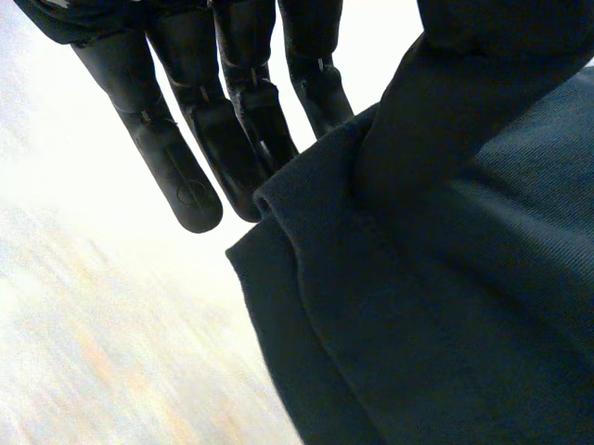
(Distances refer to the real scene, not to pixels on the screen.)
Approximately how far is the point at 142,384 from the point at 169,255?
187 millimetres

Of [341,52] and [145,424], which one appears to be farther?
[341,52]

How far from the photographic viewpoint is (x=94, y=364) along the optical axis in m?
0.501

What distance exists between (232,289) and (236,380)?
12.8cm

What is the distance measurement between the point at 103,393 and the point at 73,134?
454 mm

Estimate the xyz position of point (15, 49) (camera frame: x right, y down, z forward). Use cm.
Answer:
(-58.0, -36.2, 74.2)

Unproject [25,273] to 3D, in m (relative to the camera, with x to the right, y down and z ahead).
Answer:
(-0.417, 0.074, 0.552)

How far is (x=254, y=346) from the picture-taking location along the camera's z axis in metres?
0.517

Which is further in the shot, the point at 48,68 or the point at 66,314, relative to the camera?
the point at 48,68

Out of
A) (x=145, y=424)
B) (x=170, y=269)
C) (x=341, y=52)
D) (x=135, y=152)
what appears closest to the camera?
(x=145, y=424)

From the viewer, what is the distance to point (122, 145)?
0.652 m

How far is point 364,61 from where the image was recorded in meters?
0.752

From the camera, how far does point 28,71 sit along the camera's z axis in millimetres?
720

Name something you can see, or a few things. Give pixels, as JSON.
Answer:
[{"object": "garment", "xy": [445, 277]}]

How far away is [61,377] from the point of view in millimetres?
494

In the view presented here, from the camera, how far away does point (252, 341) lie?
0.519 metres

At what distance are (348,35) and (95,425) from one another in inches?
32.69

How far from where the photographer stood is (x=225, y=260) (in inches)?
22.37
